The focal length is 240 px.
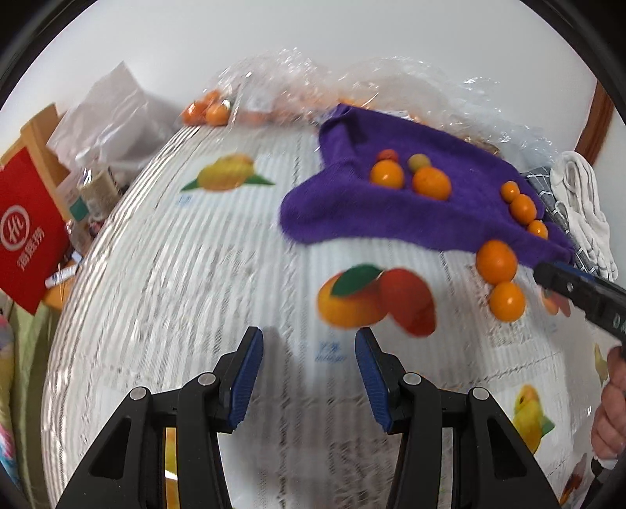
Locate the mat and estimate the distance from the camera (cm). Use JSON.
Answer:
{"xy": [195, 274], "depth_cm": 14.6}

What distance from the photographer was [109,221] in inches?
6.56

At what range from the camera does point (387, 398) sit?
0.07 metres

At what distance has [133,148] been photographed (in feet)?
0.96

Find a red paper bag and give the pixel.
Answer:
(27, 231)

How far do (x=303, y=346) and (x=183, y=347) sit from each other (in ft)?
0.22

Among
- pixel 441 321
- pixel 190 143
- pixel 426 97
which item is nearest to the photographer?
pixel 441 321

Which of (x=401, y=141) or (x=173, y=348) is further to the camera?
(x=401, y=141)

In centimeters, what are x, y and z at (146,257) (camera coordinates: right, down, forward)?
(-12.0, -1.1, 14.9)

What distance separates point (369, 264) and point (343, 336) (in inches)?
2.22

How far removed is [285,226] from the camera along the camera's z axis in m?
0.16

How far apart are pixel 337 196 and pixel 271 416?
0.14m

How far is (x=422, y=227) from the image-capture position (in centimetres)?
16.8

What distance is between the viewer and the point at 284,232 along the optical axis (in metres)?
0.16

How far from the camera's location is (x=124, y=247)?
152 millimetres

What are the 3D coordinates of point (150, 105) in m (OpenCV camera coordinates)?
(-0.343, -0.360, 0.340)

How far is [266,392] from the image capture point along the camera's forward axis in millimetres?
111

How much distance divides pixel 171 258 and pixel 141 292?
0.03 metres

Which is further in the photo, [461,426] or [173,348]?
[173,348]
